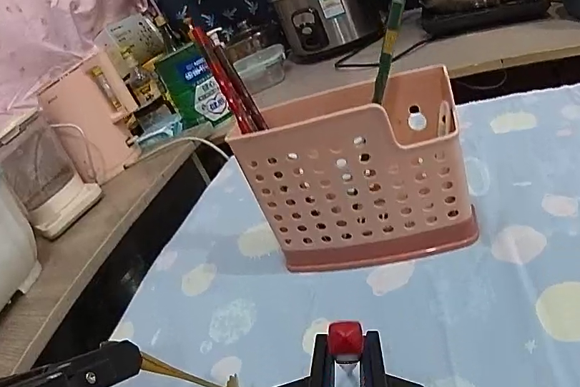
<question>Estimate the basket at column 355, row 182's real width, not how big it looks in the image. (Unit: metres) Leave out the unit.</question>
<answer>0.180</answer>
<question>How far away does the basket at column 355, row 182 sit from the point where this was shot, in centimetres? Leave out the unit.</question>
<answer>35.5</answer>
